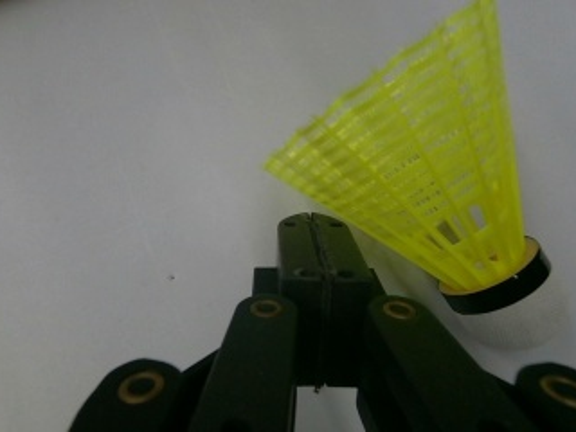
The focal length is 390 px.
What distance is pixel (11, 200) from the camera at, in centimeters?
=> 12.5 centimeters
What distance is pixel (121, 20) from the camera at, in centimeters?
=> 14.4 centimeters
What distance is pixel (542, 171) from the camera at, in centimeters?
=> 13.0 centimeters
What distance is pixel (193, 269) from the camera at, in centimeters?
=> 12.0 centimeters
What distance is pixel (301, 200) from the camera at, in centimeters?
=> 11.1 centimeters
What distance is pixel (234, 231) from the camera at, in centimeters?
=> 12.4 centimeters
